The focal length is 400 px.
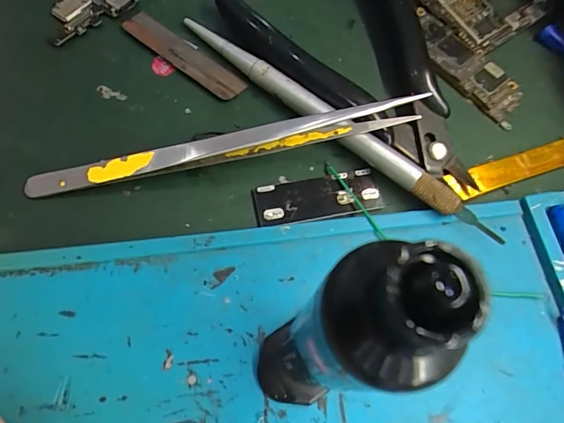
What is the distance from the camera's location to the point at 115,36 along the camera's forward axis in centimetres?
16.4

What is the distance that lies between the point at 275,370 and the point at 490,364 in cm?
6.5

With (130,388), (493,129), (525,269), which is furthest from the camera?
(493,129)

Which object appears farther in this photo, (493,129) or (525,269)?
(493,129)

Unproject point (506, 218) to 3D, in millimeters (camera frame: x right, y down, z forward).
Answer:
(79, 2, 141)

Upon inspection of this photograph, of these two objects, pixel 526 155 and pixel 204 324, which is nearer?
pixel 204 324

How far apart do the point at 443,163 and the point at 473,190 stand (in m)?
0.01

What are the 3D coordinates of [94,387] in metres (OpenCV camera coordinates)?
(-0.053, 0.049, 0.112)

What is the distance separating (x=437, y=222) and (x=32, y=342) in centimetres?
13.2

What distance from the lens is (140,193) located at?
13.9 cm

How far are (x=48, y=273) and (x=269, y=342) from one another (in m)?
0.07

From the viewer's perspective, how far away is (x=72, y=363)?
114 millimetres

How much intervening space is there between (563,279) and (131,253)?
0.14 meters

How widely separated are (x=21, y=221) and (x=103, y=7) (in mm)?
95

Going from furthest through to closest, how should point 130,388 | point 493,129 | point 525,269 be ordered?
point 493,129, point 525,269, point 130,388

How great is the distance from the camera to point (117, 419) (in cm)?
11.0

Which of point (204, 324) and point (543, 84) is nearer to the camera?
point (204, 324)

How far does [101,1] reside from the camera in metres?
0.17

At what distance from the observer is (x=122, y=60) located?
0.16m

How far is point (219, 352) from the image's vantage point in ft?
0.39

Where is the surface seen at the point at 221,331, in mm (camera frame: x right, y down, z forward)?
(-18, 36, 121)

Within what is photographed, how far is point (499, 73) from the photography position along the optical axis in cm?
16.4

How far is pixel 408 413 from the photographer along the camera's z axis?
11.6 centimetres
